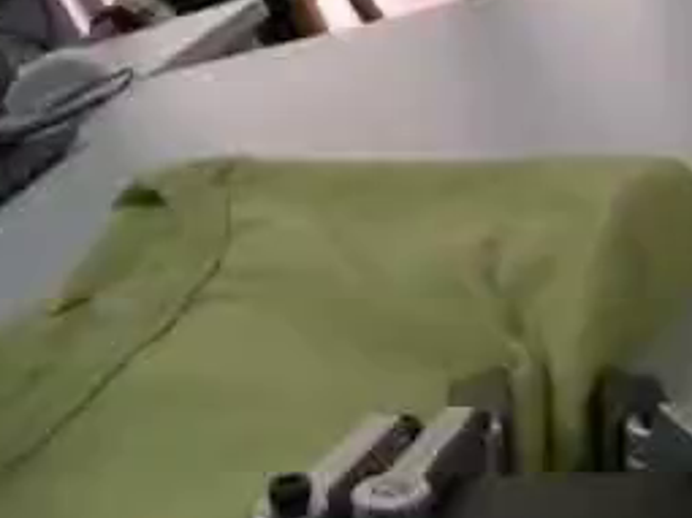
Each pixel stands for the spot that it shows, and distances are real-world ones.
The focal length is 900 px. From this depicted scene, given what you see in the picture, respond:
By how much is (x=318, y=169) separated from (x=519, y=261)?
0.431ft

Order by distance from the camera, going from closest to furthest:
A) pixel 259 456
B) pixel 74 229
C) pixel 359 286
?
pixel 259 456
pixel 359 286
pixel 74 229

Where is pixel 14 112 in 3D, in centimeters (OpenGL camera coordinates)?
(-33.0, 15.1, -99.6)

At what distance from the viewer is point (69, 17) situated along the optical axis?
9.048ft

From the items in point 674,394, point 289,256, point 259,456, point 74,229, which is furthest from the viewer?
point 74,229

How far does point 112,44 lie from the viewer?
43.79 inches

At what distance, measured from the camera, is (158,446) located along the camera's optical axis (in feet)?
0.954

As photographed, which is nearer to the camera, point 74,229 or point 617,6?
point 617,6

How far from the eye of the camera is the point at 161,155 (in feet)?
2.026

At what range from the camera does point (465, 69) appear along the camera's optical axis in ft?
1.607

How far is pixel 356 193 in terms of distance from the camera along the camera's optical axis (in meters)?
0.341

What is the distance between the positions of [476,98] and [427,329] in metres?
0.207

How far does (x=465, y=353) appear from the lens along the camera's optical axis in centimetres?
25.7

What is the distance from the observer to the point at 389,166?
1.119 ft

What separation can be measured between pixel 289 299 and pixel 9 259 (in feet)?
0.993

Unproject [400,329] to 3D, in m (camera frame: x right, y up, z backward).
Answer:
(0.017, -0.021, -0.278)

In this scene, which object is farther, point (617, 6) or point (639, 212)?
point (617, 6)

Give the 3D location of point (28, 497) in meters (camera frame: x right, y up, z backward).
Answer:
(-0.094, -0.072, -0.303)

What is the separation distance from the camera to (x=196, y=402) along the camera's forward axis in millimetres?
299

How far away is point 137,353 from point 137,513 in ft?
0.264

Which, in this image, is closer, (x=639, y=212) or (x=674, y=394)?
(x=674, y=394)

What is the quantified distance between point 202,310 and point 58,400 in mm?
55

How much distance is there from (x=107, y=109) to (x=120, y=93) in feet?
0.184
